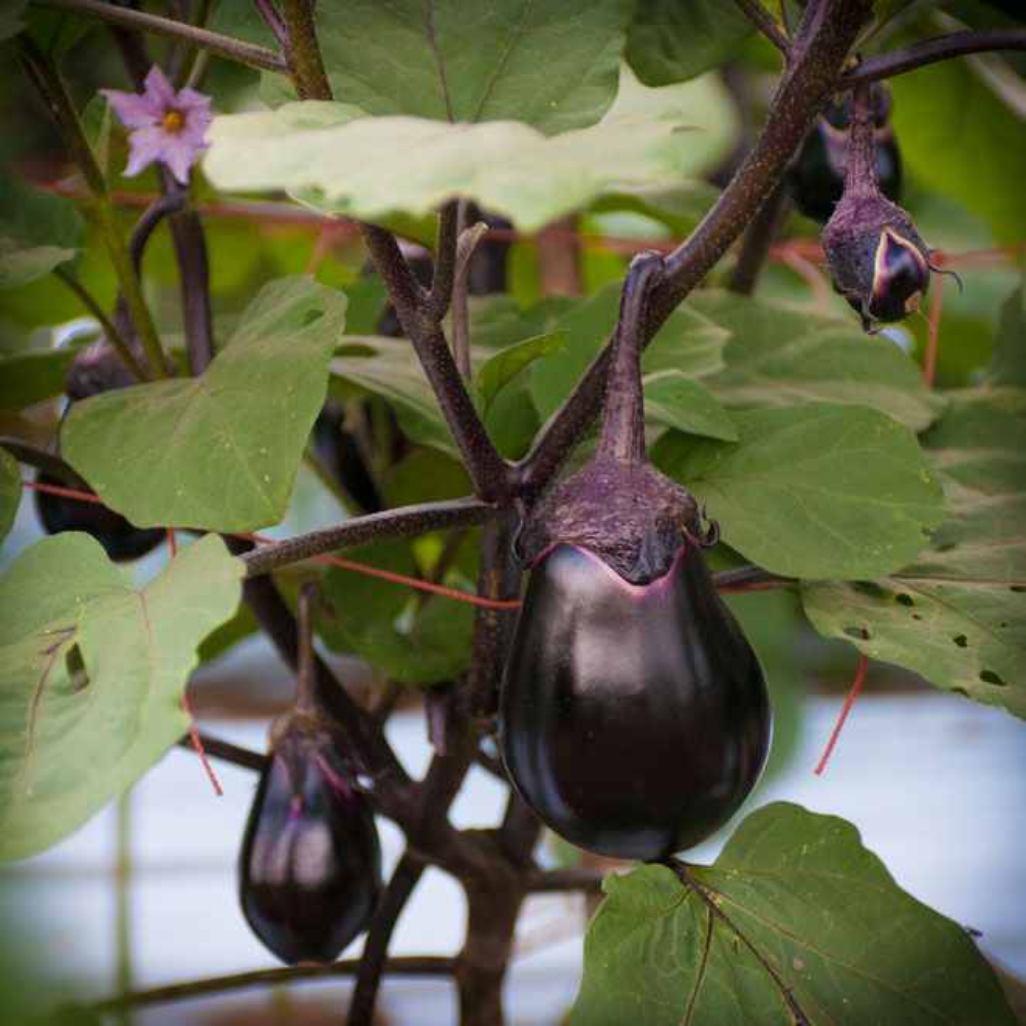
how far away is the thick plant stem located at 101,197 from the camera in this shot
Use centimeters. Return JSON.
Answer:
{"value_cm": 73.1}
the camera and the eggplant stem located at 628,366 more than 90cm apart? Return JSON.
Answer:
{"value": false}
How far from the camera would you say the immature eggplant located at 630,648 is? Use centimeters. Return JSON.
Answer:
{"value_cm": 56.7}
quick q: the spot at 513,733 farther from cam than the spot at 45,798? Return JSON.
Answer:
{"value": true}
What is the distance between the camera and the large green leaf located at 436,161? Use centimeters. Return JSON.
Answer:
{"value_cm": 46.3}
